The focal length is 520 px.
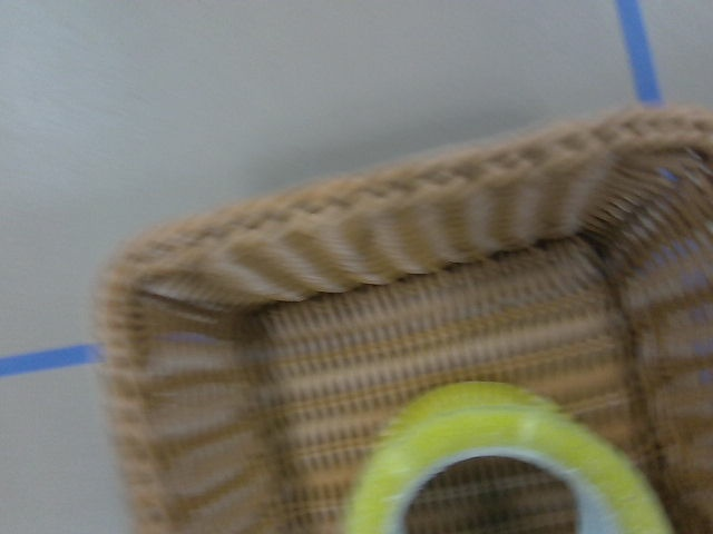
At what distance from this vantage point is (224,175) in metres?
0.289

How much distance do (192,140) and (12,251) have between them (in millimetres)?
127

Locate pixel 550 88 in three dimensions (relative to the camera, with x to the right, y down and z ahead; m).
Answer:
(0.101, -0.094, 0.268)

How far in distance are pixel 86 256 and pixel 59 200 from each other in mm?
37

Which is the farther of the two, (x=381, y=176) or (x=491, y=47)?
(x=491, y=47)

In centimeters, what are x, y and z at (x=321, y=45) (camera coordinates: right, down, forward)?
(-1.9, -12.3, 28.4)

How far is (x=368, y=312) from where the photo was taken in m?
0.271

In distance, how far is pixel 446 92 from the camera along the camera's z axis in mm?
275

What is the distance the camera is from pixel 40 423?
29.8 cm

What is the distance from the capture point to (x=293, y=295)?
0.268m

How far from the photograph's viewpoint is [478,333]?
26.3cm

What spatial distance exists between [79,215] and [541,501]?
29.5 cm

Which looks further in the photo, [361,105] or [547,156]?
[361,105]

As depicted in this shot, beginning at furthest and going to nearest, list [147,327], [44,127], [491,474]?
[44,127]
[491,474]
[147,327]

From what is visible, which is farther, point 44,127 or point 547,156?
point 44,127

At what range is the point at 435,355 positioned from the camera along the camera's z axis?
265mm

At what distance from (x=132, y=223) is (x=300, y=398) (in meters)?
0.139

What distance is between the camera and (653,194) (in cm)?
22.2

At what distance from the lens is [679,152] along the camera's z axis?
0.199 m

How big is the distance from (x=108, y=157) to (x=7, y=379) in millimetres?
143

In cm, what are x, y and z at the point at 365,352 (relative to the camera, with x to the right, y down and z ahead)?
(0.5, 4.3, 27.0)

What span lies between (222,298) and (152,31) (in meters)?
0.166

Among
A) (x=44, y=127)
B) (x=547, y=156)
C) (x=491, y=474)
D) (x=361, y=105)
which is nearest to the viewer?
(x=547, y=156)
